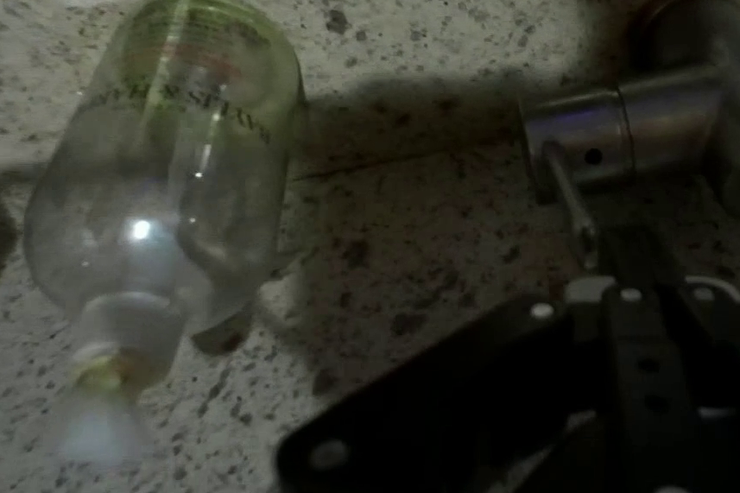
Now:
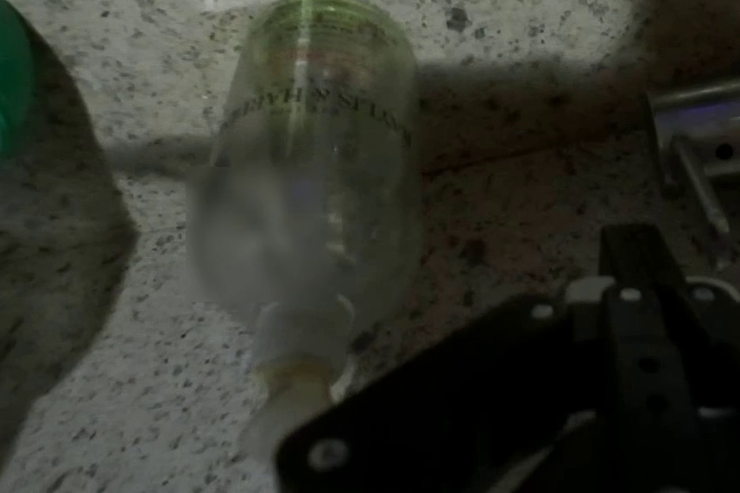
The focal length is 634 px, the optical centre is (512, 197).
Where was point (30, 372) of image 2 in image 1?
out of view
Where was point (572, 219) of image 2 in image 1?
[457, 222]
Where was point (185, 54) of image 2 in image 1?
[54, 49]
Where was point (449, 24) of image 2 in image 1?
[329, 26]
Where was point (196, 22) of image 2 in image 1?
[63, 16]
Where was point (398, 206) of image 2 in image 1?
[251, 204]
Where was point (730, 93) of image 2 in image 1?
[593, 100]
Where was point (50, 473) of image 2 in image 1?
out of view
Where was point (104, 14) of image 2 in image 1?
out of view
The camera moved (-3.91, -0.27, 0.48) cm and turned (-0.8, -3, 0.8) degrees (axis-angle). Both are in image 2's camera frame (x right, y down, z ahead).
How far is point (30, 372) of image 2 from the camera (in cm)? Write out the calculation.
Match in image 1: out of view, so can't triangulate
Depth ≈ 29.3 cm
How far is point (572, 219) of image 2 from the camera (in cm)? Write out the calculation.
Match in image 1: (457, 222)
Lens distortion: small
With the camera's turn undone = (457, 222) rotated by (0.8, 3, -0.8) degrees = (491, 214)
Disparity in x = 491 − 572 = -81 px
Pixels from centre = 491 − 512 = -21 px
Depth = (focal length × move right − pixels from centre × move ahead) / disparity = (634 × (-3.91) − (-21) × 0.48) / (-81) = (-2478.94 − (-10.08)) / (-81) = -2468.86 / (-81) = 30.5 cm
